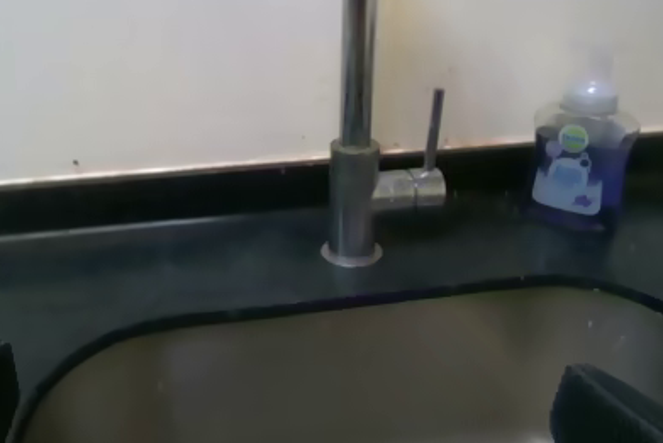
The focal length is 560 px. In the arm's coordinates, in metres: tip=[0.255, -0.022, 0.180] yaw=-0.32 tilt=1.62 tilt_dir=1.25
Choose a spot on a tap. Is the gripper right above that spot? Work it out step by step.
Tap: pixel (356, 63)
Where the gripper would land: below the picture
Error right in the picture ≈ 0.042 m
Error up in the picture ≈ 0.294 m
Picture right, in the arm's axes = (cos(yaw), sin(yaw)) = (cos(-0.32), sin(-0.32)) = (0.949, -0.315)
Picture up, in the arm's axes = (-sin(yaw), cos(yaw)) = (0.315, 0.949)
Move = error right × picture right + error up × picture up = 0.042 × (0.949, -0.315) + 0.294 × (0.315, 0.949) = (0.132, 0.266) m
New position = tip + move = (0.255, -0.022) + (0.132, 0.266) = (0.387, 0.244) m
Distance to move = √(0.132² + 0.266²) = 0.297 m
Lined up (within 0.02 m)? 0.297 ≥ 0.02, so no
